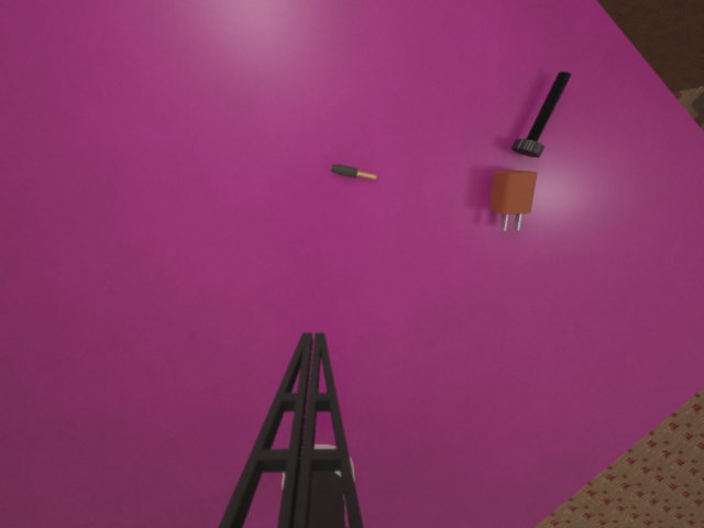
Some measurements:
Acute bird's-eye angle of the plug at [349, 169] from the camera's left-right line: 11 deg
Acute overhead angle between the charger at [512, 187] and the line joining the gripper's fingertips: 87 deg
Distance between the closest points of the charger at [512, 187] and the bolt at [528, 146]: 13 millimetres
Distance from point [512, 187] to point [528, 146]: 35 millimetres
